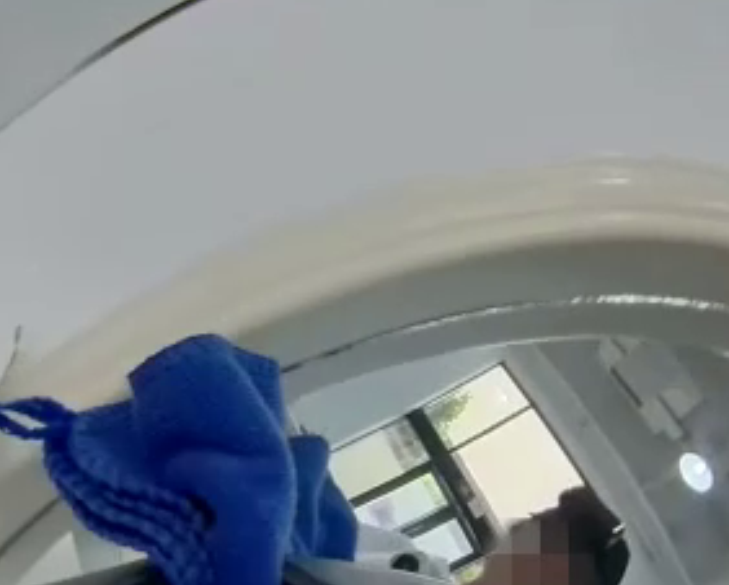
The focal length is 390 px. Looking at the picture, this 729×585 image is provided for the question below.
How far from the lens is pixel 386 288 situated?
0.439 ft

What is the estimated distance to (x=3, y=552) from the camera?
100mm

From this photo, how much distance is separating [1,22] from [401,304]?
950 millimetres

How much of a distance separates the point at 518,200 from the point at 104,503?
159mm

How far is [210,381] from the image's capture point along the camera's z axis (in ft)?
0.282

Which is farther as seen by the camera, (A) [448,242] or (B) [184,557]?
(A) [448,242]

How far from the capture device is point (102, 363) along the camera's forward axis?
0.395ft

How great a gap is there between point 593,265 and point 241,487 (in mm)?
132

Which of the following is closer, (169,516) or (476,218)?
(169,516)

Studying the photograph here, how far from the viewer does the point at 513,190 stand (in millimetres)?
144

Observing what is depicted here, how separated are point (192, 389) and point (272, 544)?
0.041m

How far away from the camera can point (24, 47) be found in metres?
0.548

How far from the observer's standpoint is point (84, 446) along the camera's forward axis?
78 mm

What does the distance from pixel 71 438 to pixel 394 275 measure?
0.110 metres

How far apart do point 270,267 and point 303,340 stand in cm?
2.9

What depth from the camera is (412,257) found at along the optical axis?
0.132 m

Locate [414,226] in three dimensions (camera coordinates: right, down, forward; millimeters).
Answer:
(17, -22, 139)

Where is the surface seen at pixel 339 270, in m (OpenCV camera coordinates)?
(-0.008, -0.007, 0.132)

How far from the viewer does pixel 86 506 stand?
0.235 ft

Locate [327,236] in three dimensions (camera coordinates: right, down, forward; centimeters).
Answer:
(-1.3, -2.0, 14.2)
